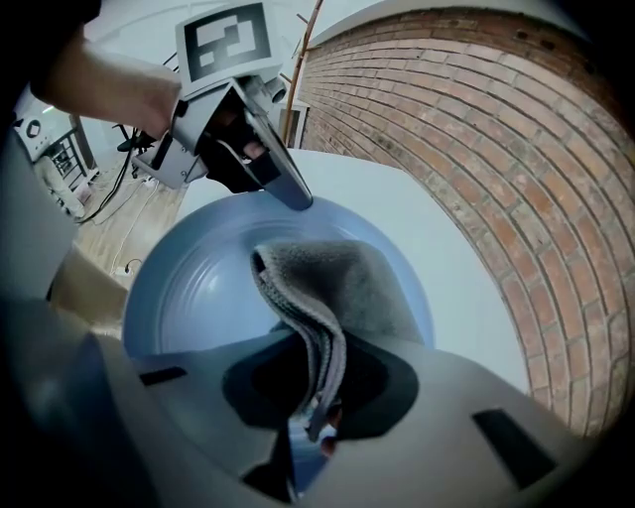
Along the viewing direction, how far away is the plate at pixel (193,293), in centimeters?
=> 11.8 centimetres.
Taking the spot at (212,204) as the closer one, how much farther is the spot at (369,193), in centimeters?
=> 17.0 centimetres.
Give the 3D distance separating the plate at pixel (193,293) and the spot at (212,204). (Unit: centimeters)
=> 8.9 centimetres.
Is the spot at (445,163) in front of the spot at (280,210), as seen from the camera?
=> No.
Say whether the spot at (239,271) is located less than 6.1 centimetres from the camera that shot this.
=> No.
